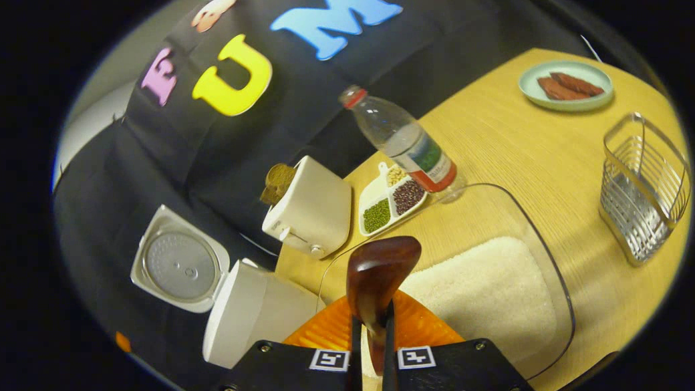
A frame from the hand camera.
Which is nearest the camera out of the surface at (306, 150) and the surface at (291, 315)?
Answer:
The surface at (291, 315)
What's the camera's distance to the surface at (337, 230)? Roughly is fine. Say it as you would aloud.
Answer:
Forty-four centimetres
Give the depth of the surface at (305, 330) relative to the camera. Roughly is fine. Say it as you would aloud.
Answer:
Nine centimetres
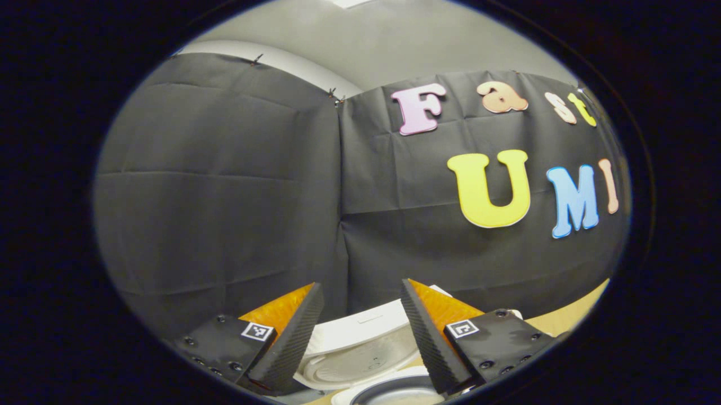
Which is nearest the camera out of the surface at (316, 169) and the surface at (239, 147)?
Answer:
The surface at (239, 147)
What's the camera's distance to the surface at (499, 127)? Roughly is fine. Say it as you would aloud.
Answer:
Fifty-five centimetres
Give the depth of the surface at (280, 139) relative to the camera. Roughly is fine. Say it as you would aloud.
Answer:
Sixty-nine centimetres
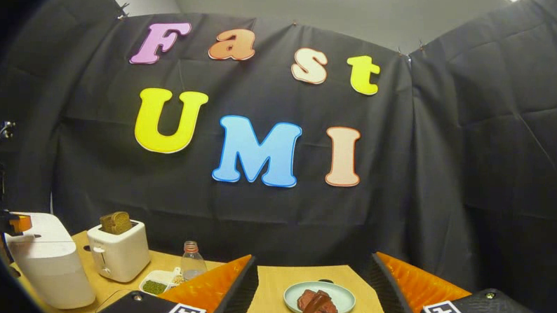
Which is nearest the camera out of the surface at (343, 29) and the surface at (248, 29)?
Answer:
The surface at (248, 29)
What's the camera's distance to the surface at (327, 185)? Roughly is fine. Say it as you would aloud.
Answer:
Ninety-six centimetres
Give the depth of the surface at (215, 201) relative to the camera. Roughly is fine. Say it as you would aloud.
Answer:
Ninety centimetres
